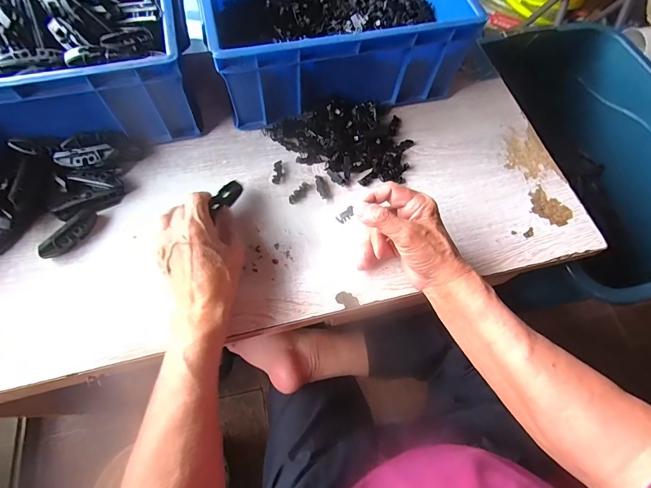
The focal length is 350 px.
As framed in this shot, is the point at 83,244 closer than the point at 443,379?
Yes

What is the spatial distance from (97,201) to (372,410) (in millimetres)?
525

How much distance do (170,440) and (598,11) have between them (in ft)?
8.230

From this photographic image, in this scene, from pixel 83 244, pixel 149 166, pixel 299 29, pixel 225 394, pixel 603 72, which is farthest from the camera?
pixel 225 394

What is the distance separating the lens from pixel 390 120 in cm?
51.4

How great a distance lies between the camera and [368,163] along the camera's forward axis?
0.473 meters

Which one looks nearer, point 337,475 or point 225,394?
point 337,475

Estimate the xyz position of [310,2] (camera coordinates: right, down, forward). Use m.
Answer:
(-0.024, -0.375, 0.540)

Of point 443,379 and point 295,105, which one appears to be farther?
point 443,379

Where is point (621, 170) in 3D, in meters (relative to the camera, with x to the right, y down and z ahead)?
(0.649, -0.161, 0.760)

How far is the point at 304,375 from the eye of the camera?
53.3cm

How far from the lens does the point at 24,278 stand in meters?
0.393

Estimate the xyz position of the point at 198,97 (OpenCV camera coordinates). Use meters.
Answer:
(-0.181, -0.210, 0.496)

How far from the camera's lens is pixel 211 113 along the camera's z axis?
1.651ft

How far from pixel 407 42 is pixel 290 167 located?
21.6 centimetres

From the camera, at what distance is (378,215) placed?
0.346 meters

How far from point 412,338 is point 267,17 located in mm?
560

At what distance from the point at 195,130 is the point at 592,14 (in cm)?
225.4

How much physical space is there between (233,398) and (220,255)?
0.855 metres

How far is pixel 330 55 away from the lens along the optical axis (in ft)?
1.374

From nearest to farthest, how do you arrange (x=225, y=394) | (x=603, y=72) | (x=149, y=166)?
(x=149, y=166), (x=603, y=72), (x=225, y=394)

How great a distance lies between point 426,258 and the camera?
13.41 inches

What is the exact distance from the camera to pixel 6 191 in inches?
15.38
